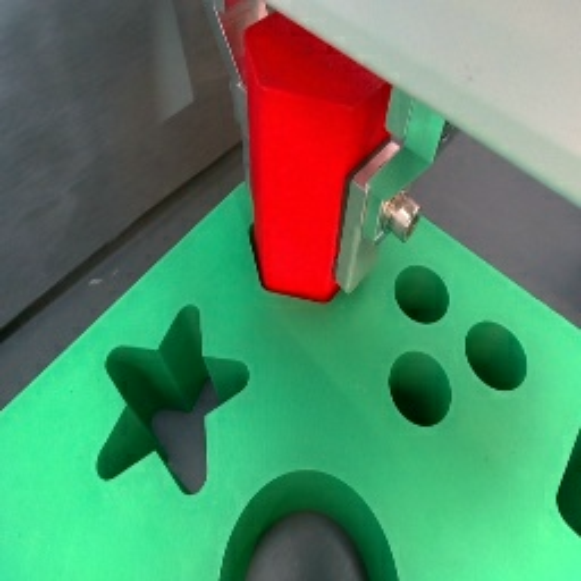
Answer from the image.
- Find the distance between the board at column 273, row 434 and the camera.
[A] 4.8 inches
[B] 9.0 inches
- [A] 4.8 inches
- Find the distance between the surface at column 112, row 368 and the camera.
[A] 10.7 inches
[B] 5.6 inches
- [B] 5.6 inches
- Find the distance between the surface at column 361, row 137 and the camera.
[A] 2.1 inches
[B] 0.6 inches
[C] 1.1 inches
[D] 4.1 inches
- [D] 4.1 inches
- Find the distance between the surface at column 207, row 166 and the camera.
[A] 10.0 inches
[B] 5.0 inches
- [A] 10.0 inches
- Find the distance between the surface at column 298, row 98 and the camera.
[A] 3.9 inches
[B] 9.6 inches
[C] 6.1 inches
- [A] 3.9 inches
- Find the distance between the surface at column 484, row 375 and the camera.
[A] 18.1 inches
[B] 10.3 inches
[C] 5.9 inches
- [C] 5.9 inches
